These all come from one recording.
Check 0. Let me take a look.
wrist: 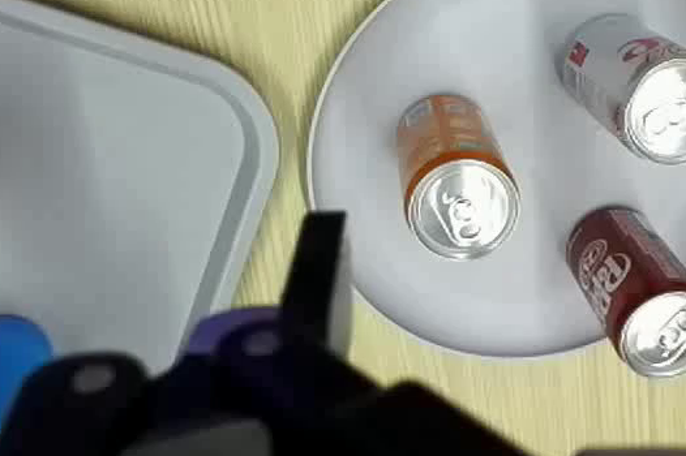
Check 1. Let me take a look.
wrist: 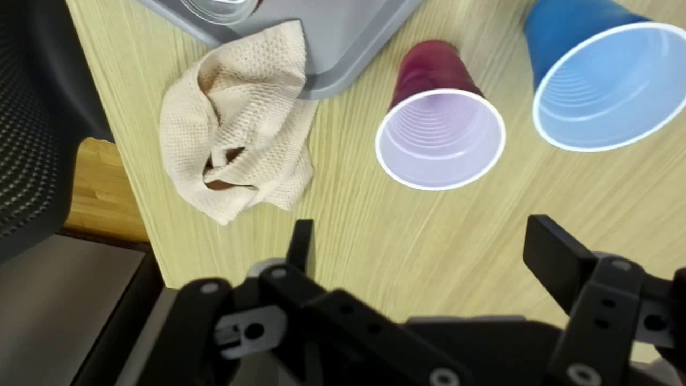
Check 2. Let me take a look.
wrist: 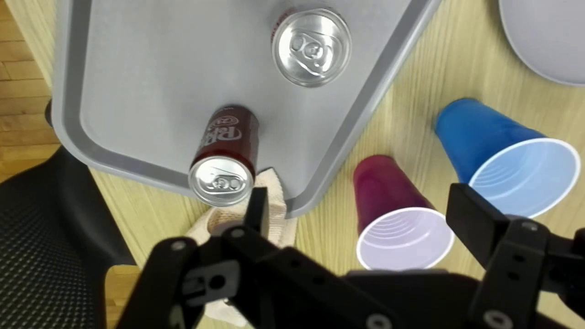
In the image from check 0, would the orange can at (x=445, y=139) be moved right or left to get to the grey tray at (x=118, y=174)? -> left
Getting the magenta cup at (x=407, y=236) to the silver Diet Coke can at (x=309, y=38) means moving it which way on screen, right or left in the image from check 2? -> left
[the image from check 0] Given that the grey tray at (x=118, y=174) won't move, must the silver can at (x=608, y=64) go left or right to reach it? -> left
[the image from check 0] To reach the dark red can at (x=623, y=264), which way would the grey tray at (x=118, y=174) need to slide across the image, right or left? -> right
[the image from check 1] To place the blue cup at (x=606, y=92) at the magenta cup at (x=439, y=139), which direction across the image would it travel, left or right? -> left
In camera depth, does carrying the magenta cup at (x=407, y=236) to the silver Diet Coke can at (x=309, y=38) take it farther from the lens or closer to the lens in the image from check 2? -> closer
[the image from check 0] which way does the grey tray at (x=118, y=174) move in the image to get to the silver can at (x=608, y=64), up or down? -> up
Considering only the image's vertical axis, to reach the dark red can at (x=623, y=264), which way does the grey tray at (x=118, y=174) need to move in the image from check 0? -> down
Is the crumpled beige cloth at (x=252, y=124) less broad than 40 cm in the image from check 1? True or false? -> True.
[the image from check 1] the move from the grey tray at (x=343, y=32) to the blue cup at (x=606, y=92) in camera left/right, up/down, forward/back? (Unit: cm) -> right 20.0 / down 6.6 / back 5.4
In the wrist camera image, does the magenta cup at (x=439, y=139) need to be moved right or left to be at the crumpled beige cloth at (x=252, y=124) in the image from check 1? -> left
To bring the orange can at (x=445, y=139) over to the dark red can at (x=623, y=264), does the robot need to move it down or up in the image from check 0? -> down
